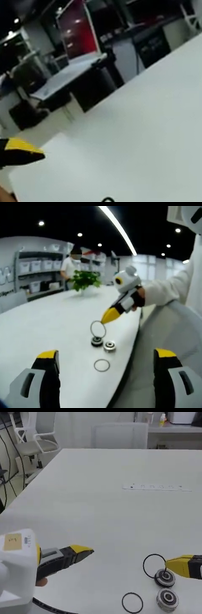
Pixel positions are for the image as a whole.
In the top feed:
What is the depth value of point [143, 112]? around 19.2 inches
What is the depth value of point [195, 76]? around 21.1 inches
What is the depth value of point [104, 32]? around 112.3 inches
What is the depth value of point [24, 187]? around 17.2 inches
What is the depth value of point [172, 78]? around 23.3 inches
What is the depth value of point [42, 92]? around 31.4 inches
What distance separates point [135, 81] from the camera? around 28.4 inches
If I drew a straight line from point [172, 78] to point [104, 32], how long would it be? around 95.4 inches
